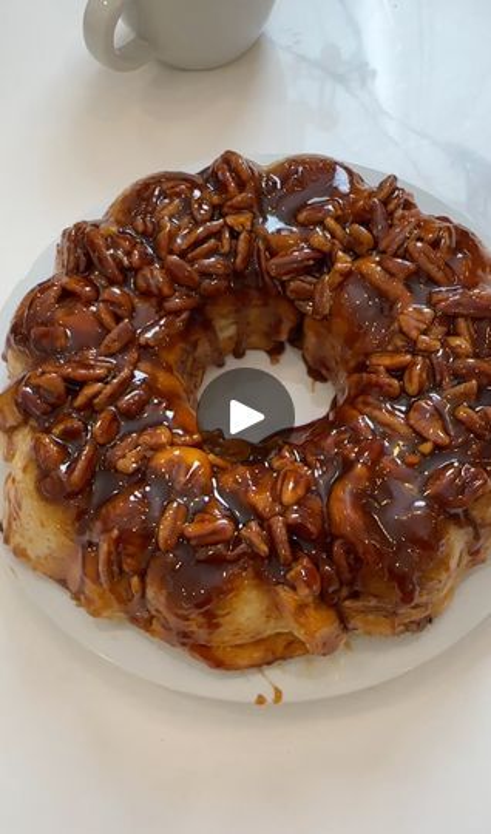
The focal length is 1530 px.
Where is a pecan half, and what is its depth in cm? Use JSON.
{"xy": [172, 525], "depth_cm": 78.1}
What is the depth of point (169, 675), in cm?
82.5
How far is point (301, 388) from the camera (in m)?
0.911
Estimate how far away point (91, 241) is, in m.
0.849
